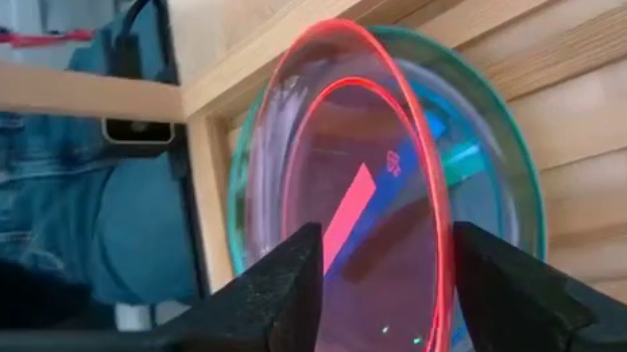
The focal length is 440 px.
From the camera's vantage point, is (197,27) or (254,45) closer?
(254,45)

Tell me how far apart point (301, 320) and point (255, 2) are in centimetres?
20.9

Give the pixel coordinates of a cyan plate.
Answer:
[495, 149]

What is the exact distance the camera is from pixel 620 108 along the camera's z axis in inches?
4.86

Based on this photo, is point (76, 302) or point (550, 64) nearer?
point (550, 64)

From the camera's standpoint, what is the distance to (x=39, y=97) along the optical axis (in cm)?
20.4

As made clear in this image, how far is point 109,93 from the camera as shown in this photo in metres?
0.230

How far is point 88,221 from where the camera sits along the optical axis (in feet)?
1.795

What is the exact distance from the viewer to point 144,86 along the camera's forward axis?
0.244 m

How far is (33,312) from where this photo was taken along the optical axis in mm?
592

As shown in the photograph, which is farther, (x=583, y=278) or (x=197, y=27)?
(x=197, y=27)

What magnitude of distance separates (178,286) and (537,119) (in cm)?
46.5

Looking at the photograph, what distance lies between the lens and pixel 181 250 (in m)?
0.474

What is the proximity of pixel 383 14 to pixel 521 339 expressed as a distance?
134 millimetres

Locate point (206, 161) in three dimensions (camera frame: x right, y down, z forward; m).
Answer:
(-0.060, -0.009, 0.254)

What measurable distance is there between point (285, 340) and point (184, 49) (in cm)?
26.8

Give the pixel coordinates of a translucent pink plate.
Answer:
(355, 161)

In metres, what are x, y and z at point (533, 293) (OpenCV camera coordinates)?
(0.035, 0.019, 0.067)

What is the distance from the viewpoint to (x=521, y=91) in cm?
14.2
